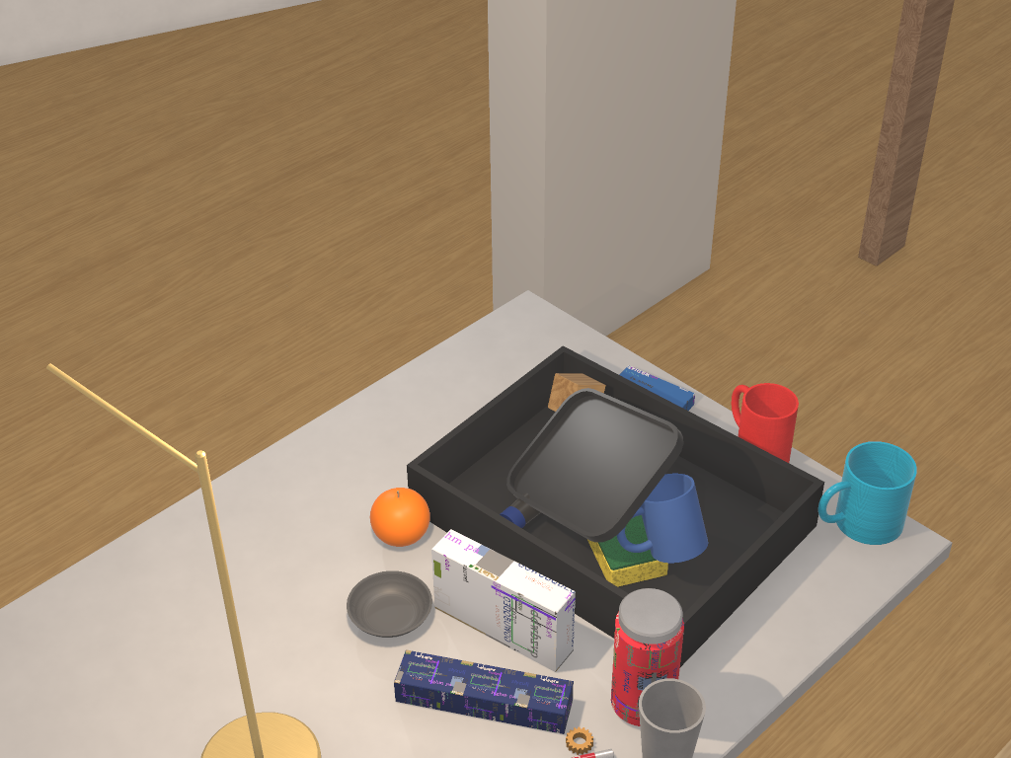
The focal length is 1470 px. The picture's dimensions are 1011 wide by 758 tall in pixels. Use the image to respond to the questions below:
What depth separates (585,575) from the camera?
164.2 cm

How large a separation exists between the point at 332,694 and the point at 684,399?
63.0 centimetres

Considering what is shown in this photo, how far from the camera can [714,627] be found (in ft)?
5.468

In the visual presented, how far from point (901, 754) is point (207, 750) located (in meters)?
1.486

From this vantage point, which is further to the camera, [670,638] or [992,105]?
[992,105]

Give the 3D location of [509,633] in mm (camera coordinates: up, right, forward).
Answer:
(-283, 5, 1642)

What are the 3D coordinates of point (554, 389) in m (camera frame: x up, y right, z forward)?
(-0.013, 0.063, 1.890)

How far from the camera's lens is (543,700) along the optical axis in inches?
61.45

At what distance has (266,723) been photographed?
1.566 meters

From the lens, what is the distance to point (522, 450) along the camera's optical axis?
1.903m

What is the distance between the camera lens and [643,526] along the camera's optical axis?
1747 millimetres

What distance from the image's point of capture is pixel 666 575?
5.696ft

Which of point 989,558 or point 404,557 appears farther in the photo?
point 989,558

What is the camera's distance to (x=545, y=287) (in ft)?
10.572

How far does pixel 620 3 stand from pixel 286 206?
4.318 feet

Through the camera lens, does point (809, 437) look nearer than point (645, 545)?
No

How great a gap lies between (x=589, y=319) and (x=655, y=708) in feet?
6.443
